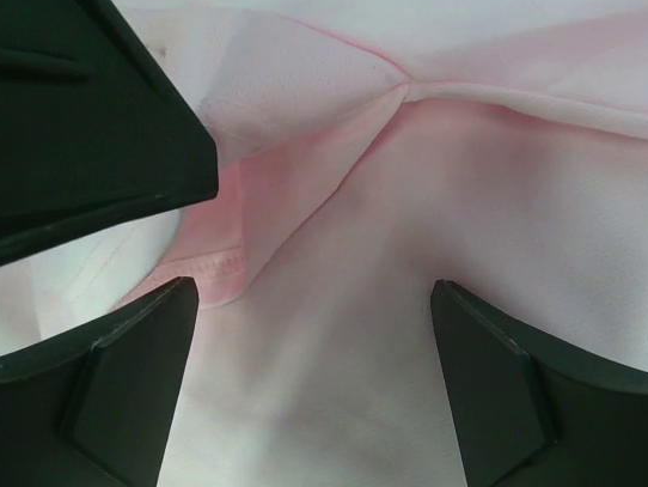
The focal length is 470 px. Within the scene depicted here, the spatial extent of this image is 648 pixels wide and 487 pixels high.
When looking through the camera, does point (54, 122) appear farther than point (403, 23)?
No

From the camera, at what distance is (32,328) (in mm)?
187

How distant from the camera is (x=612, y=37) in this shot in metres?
0.147

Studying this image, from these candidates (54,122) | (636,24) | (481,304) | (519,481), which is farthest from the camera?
(636,24)

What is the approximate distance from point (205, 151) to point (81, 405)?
53 mm

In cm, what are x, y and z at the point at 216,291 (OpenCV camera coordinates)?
(-3.9, 1.7, 17.0)

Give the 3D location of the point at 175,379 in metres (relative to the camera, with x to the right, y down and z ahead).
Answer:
(-0.042, 0.039, 0.132)

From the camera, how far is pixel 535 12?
0.495 feet

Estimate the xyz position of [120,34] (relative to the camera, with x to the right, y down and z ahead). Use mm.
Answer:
(-32, -33, 72)

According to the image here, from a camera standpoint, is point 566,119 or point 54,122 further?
point 566,119

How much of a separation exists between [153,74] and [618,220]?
0.443ft

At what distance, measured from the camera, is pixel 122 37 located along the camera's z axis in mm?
72

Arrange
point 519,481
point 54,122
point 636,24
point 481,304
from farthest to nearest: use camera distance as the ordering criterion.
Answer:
point 636,24, point 481,304, point 519,481, point 54,122

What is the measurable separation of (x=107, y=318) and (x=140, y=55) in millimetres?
62

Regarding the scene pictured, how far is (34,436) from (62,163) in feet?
0.132

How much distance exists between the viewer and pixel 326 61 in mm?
153

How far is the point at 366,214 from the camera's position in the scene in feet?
0.529

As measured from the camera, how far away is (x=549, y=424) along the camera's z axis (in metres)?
0.076

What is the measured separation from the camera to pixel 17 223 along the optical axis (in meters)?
0.063

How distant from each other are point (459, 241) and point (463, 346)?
0.042 metres

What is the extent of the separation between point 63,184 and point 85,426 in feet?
0.143

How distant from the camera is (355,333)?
157mm
